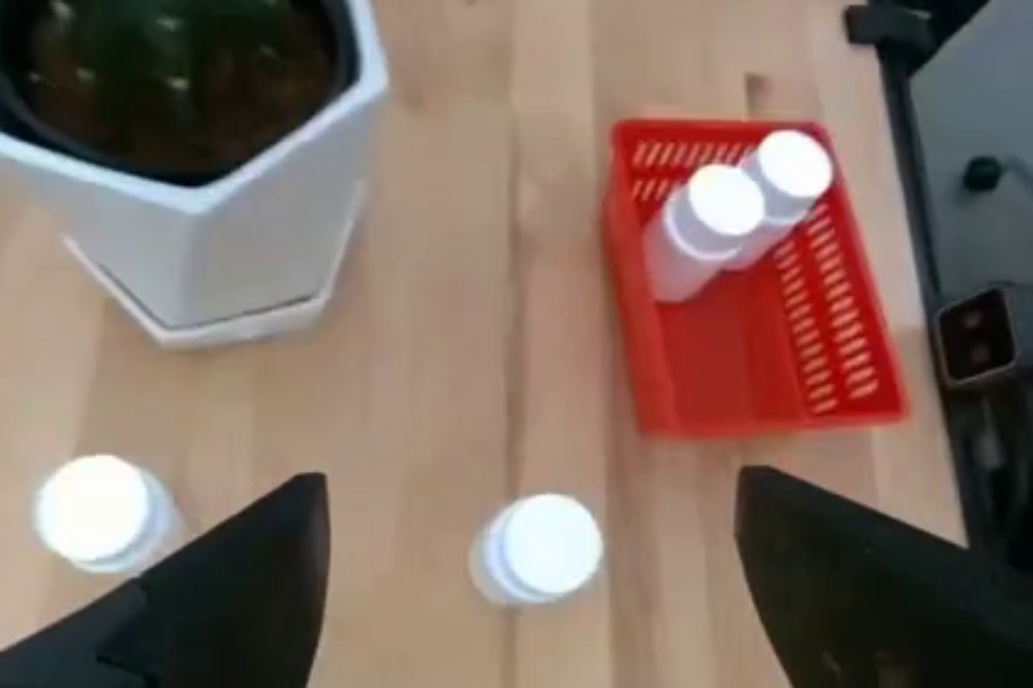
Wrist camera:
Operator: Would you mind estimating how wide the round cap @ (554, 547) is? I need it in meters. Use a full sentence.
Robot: The round cap @ (554, 547) is approximately 0.036 metres in width.
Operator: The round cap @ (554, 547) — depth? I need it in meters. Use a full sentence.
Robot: The round cap @ (554, 547) has a depth from the camera of 0.282 metres.
